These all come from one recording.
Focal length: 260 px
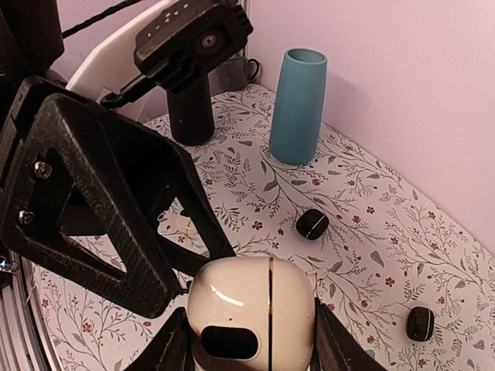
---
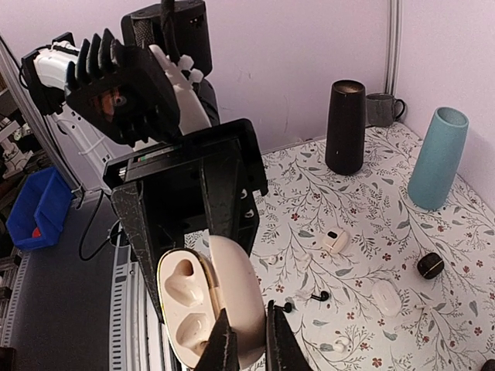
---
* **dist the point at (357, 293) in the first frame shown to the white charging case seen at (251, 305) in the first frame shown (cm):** 34
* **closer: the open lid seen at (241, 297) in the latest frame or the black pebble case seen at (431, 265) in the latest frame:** open lid
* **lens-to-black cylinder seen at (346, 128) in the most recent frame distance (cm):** 52
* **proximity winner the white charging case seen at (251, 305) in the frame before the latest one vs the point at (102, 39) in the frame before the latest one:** white charging case seen at (251, 305) in the frame before the latest one
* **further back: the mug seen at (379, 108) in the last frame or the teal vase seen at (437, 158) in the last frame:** mug
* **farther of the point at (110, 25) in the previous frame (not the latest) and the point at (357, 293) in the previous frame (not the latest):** point at (110, 25) in the previous frame (not the latest)
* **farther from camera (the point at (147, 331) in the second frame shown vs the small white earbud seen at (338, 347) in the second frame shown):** point at (147, 331) in the second frame shown
